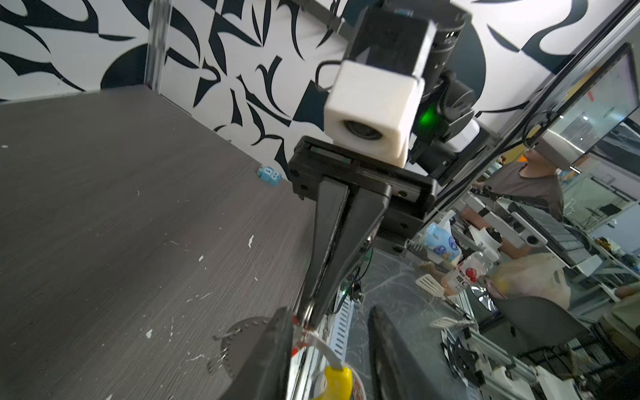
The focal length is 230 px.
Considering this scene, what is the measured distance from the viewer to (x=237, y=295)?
0.463m

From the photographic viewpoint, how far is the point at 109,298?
37.0cm

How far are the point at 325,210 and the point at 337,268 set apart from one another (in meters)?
0.032

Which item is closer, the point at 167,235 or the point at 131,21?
the point at 167,235

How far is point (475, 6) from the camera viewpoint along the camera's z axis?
20.39 inches

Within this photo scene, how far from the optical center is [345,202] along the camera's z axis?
0.153 meters

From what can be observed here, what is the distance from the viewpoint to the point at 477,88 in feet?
1.947

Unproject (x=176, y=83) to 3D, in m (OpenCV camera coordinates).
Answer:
(-0.484, -0.370, 0.796)

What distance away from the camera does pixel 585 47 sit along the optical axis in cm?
49.2

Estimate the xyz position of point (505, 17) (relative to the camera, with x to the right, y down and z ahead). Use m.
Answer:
(0.439, -0.403, 0.513)

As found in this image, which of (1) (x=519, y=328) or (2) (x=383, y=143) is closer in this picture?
(2) (x=383, y=143)

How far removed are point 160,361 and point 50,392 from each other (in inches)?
4.01

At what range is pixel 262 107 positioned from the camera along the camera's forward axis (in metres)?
0.765

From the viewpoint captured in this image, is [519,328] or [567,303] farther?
[519,328]

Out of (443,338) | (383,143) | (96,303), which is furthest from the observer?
(443,338)

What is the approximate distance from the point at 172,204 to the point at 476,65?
79.7 centimetres

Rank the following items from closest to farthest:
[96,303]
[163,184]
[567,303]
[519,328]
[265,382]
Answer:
1. [265,382]
2. [96,303]
3. [163,184]
4. [567,303]
5. [519,328]

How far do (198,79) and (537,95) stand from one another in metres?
0.988

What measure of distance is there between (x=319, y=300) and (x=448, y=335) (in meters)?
0.696

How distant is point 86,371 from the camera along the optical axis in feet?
1.032

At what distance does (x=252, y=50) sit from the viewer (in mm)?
688

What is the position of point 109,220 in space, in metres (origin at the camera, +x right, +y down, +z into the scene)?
(-0.379, 0.033, 0.441)

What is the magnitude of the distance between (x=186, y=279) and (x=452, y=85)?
1.596 ft
